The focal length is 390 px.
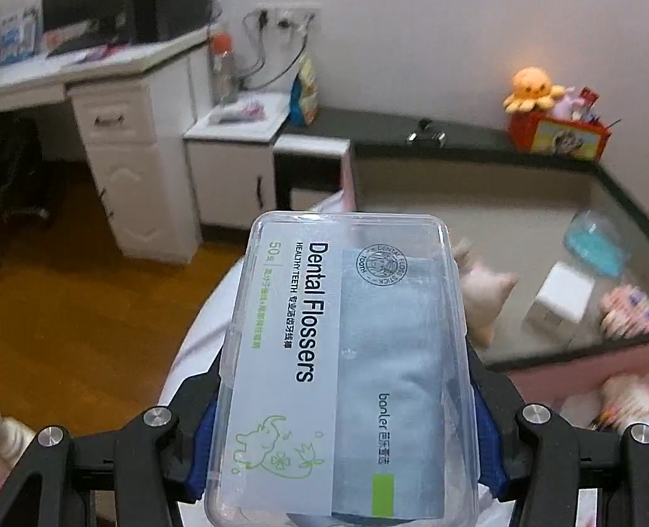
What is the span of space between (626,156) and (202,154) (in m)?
1.672

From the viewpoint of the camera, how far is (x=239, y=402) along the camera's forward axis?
0.079 meters

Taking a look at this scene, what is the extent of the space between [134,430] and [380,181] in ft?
1.044

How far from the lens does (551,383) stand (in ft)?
0.616

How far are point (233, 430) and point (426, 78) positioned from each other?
1402mm

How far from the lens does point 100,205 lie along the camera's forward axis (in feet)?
5.141

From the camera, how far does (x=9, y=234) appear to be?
1.400 meters

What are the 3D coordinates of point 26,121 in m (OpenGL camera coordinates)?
(-1.364, 0.610, -1.286)

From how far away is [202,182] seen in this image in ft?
4.062

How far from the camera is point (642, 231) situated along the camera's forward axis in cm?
27.2

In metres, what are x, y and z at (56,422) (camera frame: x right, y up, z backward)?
(-0.753, -0.457, -0.829)

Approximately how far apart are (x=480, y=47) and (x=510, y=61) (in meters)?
0.126

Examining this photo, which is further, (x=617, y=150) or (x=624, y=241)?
(x=617, y=150)

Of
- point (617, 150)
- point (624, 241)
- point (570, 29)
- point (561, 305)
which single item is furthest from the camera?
point (617, 150)

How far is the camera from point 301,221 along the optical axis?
107mm

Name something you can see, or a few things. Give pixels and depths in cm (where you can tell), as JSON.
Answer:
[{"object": "small pink-white block toy", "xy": [629, 392], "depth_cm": 17.9}, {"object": "white cube", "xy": [559, 303], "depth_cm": 23.3}, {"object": "blue-filled clear bag", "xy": [596, 247]}]

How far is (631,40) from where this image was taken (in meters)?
0.916
